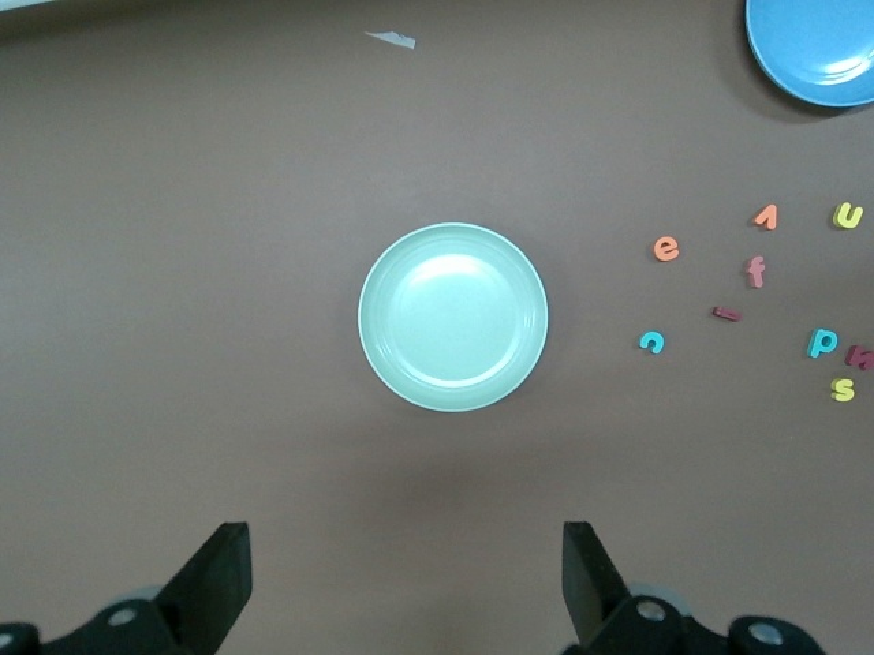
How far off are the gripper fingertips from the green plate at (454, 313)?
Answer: Approx. 16.3in
